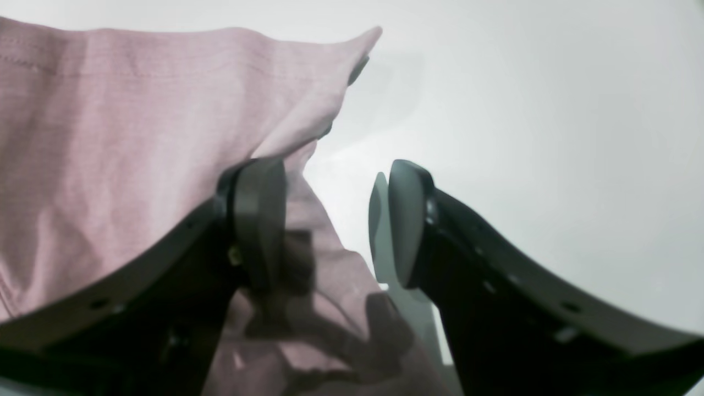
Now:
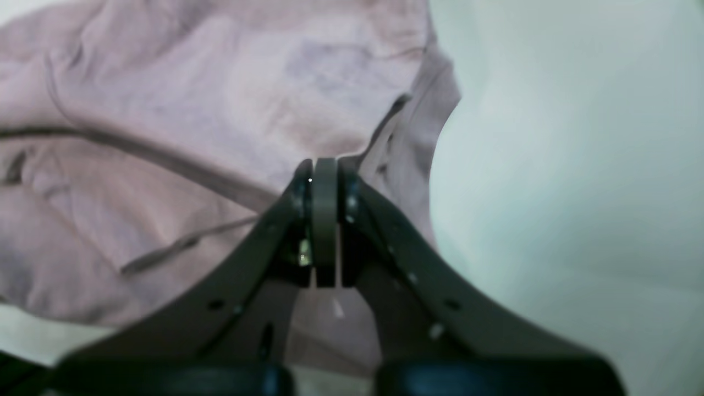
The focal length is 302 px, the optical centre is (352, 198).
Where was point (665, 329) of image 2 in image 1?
out of view
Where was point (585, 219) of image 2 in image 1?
out of view
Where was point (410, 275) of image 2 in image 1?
on the gripper
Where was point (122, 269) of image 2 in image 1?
out of view
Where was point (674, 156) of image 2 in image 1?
out of view
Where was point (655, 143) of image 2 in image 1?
out of view
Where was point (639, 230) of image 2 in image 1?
out of view
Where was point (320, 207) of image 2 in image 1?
moved
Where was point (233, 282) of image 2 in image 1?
on the gripper
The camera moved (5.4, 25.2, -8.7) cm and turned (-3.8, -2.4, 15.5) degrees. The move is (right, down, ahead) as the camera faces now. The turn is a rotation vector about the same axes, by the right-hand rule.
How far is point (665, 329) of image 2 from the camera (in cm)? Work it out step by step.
Match in image 1: out of view, so can't triangulate
Depth ~ 21.6 cm
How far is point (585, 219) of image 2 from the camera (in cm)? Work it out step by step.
Match in image 1: out of view, so can't triangulate
Depth ~ 21.1 cm
